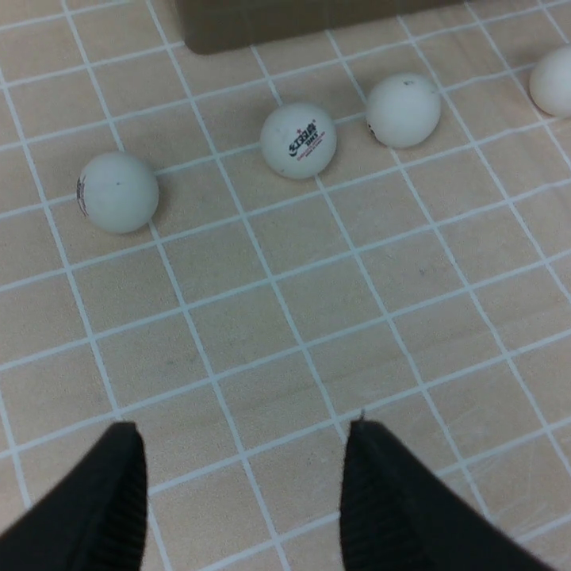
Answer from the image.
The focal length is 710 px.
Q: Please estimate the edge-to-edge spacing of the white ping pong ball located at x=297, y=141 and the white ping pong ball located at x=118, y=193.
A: 6 centimeters.
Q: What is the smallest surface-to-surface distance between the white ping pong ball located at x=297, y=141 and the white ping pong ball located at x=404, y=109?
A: 3 centimeters.
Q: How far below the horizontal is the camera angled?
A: 64 deg.
